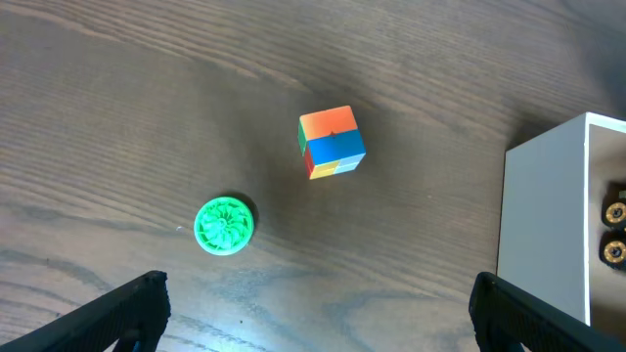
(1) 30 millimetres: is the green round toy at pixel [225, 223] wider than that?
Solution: yes
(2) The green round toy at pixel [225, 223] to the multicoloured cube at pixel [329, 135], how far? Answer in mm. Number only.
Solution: 121
